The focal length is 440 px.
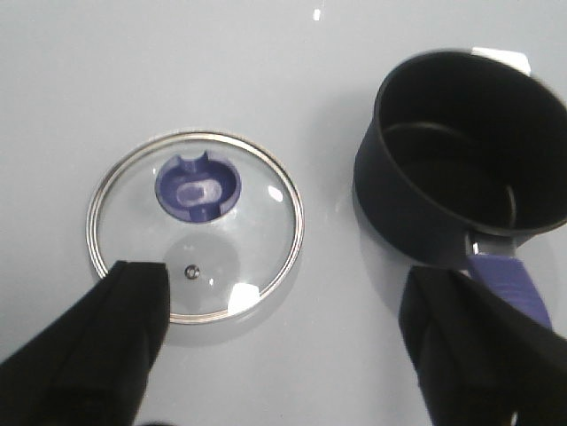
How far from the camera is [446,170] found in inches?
16.55

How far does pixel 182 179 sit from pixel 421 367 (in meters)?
0.255

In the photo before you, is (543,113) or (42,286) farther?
(543,113)

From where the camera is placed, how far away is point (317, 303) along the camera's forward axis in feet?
1.124

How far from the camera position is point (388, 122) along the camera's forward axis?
426 mm

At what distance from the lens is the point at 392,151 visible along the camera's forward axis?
426mm

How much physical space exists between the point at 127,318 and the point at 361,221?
31.2 cm

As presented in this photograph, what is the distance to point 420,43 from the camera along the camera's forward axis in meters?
0.516

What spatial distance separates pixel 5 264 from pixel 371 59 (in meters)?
0.402

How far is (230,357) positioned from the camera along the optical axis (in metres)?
0.315

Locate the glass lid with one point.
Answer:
(196,226)

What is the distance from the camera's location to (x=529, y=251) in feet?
1.267

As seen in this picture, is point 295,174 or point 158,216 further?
point 295,174

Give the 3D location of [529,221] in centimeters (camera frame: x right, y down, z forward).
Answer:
(20.5, 2.2, 36.8)

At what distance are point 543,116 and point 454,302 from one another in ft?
1.078

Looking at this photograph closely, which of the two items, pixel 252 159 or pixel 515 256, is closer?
pixel 515 256

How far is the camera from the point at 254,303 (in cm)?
33.0

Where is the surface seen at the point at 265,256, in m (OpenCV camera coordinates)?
(-0.015, 0.050, 0.358)
